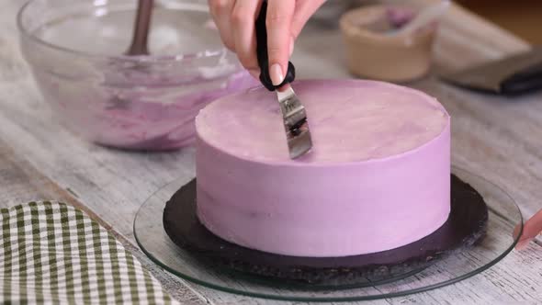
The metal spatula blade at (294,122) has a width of 1.8cm.
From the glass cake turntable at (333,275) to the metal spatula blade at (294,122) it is 12.9cm.
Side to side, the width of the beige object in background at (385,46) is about 8.5cm.
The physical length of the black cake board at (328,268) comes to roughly 23.3cm.
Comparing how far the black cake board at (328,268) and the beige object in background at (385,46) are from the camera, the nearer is the black cake board.
